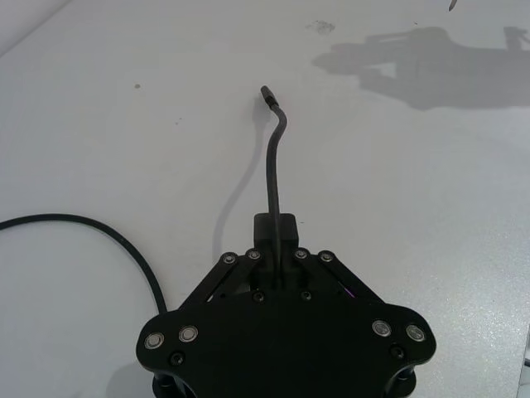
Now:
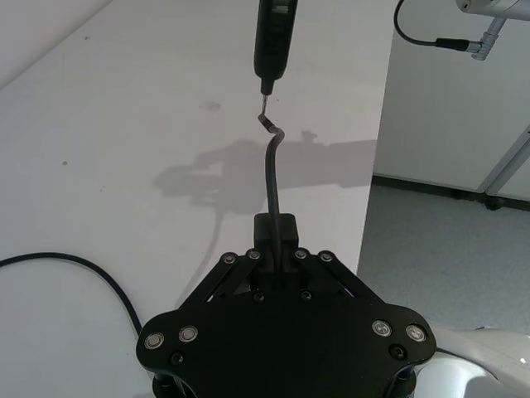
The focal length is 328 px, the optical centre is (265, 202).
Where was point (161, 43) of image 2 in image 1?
out of view
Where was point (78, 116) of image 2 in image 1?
[156, 31]
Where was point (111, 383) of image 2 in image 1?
hidden
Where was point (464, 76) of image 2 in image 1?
out of view
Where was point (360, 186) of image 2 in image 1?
out of view
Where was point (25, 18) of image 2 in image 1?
out of view
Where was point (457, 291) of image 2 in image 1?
out of view
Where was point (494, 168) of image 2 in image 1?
out of view
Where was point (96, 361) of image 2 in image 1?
hidden
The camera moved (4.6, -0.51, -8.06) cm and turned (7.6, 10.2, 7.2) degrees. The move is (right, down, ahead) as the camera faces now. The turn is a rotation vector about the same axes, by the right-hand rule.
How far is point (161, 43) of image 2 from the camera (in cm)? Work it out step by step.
In image 1: out of view, so can't triangulate
Depth by eye ≈ 50.1 cm
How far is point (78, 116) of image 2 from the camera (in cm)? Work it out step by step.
In image 1: (156, 31)
Lens distortion: small
Without the rotation = (156, 31) rotated by (-7.6, -10.2, -7.2) degrees = (76, 90)
Shift in y = 90 − 116 = -26 px
Pixels from centre = 90 − 202 = -112 px
Depth = (focal length × move down − pixels from centre × move ahead) / shift = (328 × (-0.51) − (-112) × (-8.06)) / (-26) = (-167.28 − 902.72) / (-26) = -1070 / (-26) = 41.2 cm
